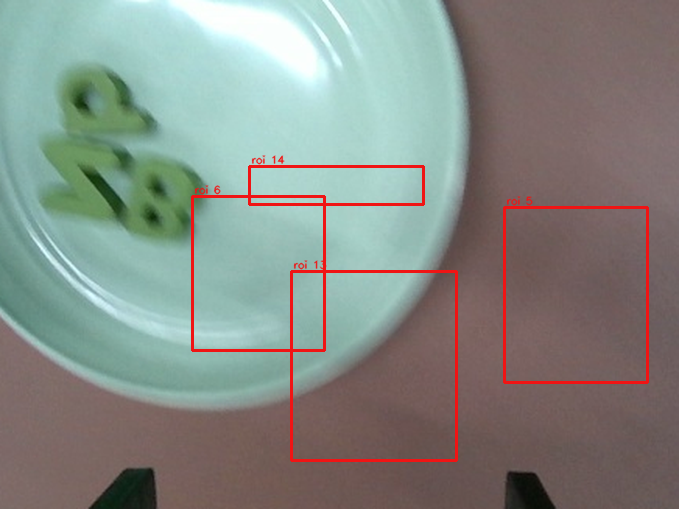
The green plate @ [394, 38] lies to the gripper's right.
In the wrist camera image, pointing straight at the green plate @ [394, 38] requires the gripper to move up.
